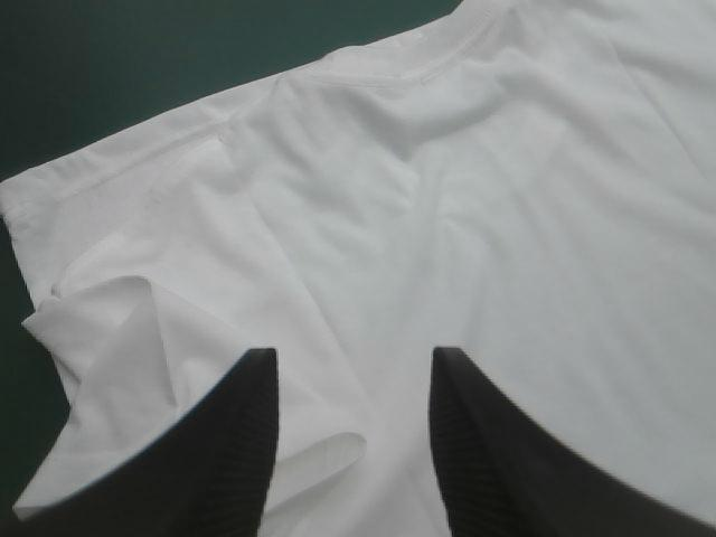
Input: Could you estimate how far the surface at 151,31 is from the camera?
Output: 336 millimeters
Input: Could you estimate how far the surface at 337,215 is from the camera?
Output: 316 millimeters
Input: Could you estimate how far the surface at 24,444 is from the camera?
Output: 273 millimeters
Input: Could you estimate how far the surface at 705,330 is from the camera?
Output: 304 millimeters
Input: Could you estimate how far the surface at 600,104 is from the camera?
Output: 342 millimeters
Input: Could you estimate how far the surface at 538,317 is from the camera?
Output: 304 millimeters
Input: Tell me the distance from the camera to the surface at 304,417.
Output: 284 millimeters
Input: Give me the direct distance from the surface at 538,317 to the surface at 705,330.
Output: 90 millimeters
